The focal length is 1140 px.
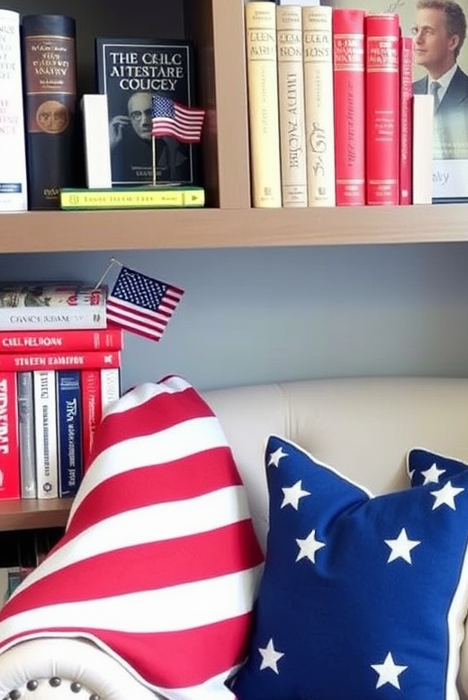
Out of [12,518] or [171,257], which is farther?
[171,257]

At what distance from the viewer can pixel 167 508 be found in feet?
5.03

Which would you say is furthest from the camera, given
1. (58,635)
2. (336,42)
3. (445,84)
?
(445,84)

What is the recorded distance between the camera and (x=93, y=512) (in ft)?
4.93

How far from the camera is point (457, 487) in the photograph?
1547 mm

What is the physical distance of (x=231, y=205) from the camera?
5.08 feet

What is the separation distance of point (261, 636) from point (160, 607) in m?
0.20

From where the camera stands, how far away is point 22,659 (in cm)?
129

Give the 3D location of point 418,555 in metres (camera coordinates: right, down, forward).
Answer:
(0.24, 0.27, 1.50)

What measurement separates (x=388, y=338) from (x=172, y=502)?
25.6 inches

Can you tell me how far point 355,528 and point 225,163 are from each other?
53cm

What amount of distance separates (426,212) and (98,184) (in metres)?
0.46

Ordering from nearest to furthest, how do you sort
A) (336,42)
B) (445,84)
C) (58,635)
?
(58,635), (336,42), (445,84)

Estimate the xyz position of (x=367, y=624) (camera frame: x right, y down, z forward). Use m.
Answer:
(0.17, 0.36, 1.47)

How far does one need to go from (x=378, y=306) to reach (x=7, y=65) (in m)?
0.79

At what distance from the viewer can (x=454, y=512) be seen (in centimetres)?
152

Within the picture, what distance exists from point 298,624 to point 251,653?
0.10m

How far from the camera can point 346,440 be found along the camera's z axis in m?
1.80

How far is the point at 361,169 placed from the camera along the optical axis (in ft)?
5.26

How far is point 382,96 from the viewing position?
159 cm

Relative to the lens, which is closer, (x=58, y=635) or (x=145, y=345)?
(x=58, y=635)

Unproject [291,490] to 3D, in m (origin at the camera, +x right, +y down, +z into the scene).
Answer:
(0.08, 0.20, 1.62)

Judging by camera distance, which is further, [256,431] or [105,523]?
[256,431]
